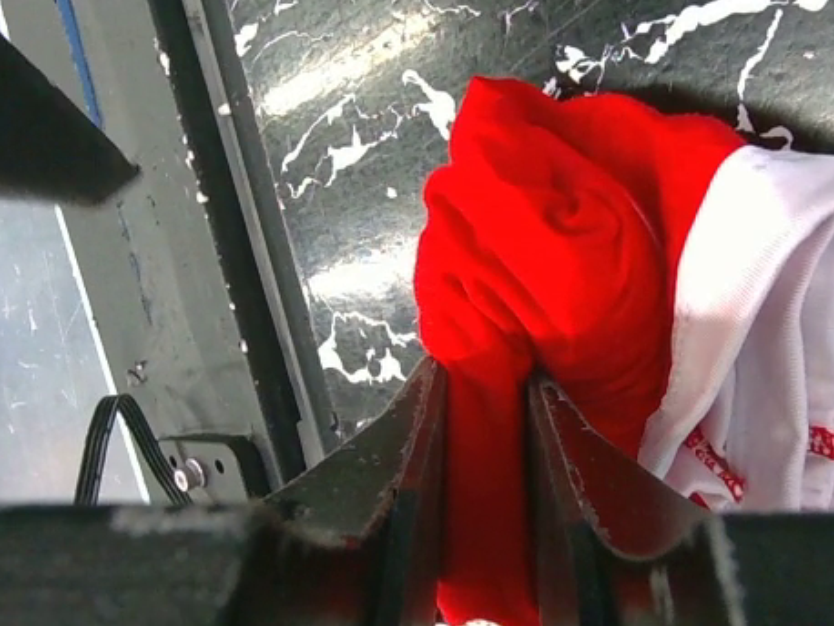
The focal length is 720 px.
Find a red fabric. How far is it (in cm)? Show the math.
Pixel: (561, 204)
Edges: (444, 613), (604, 95)
Size in the image = √((604 − 444)² + (613 − 95)²) = 542 px
True size ≈ 10.0 cm
Depth = focal length × true size / size in the image = 720 × 10.0 / 542 = 13.3 cm
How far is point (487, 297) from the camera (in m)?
0.13
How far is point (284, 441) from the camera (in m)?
0.27
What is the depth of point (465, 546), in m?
0.12
